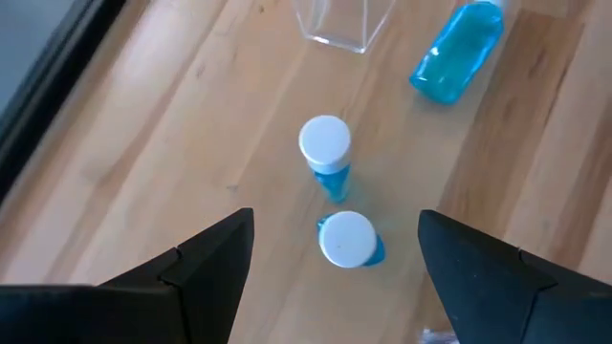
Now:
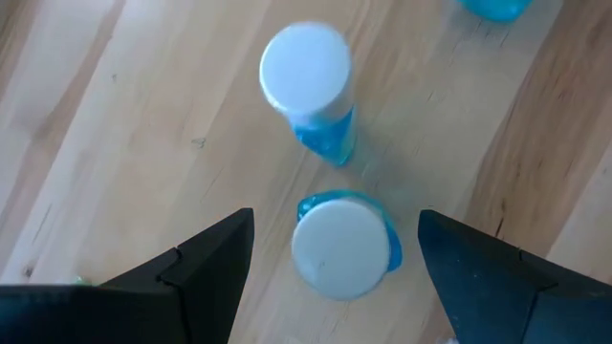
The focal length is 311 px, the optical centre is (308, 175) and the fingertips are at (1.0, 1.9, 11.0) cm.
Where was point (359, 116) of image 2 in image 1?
[353, 165]
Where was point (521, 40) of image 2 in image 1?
[460, 115]
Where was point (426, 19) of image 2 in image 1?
[396, 102]
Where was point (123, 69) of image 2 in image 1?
[174, 134]
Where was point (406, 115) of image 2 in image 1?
[386, 165]
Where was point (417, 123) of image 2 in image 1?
[394, 170]
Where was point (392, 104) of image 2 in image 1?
[376, 158]
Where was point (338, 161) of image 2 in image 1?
[340, 197]
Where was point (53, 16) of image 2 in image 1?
[121, 95]
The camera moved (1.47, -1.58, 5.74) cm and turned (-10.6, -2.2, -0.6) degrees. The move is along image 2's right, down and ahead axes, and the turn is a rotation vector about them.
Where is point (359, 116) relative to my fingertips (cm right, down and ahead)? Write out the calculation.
Same point in image 1: (353, 165)
Lens distortion: small
Corrected for the turn = (353, 165) rotated by (10.6, 2.2, 0.6) degrees = (367, 107)
Parallax in y = 107 - 116 = -9 px, too small to triangulate
Estimated depth: about 16.5 cm
Right of the camera = (x - centre x) * depth / focal length = (359 - 308) * 16.5 / 311 = 2.7 cm
Down from the camera = (y - centre y) * depth / focal length = (116 - 175) * 16.5 / 311 = -3.1 cm
Offset = (right, down, depth) - fingertips = (2.7, -3.1, 16.5) - (1.0, 1.9, 11.0) = (1.7, -5.0, 5.5) cm
Is that point where the fingertips would close? no
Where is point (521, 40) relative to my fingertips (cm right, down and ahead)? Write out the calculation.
Same point in image 1: (460, 115)
Lens distortion: small
Corrected for the turn = (460, 115) rotated by (10.6, 2.2, 0.6) degrees = (485, 52)
Parallax in x = 485 - 521 = -36 px
Pixels from centre = 485 - 308 = 177 px
Depth = (focal length * move right - pixels from centre * move ahead) / parallax = (311 * 1.47 - 177 * 5.74) / (-36) = (457.17 - 1015.98) / (-36) = -558.81 / (-36) = 15.5 cm
Right of the camera: about 10.8 cm
Down from the camera: about -6.9 cm
Offset = (right, down, depth) - fingertips = (10.8, -6.9, 15.5) - (1.0, 1.9, 11.0) = (9.8, -8.8, 4.5) cm
Is that point where the fingertips would close? no
